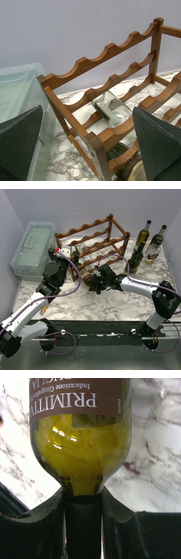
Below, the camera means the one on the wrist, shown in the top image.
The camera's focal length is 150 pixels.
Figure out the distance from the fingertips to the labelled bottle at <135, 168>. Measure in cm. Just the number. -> 24
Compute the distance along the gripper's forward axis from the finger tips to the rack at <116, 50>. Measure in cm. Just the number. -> 29
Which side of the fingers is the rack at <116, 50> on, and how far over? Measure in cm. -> right: 7
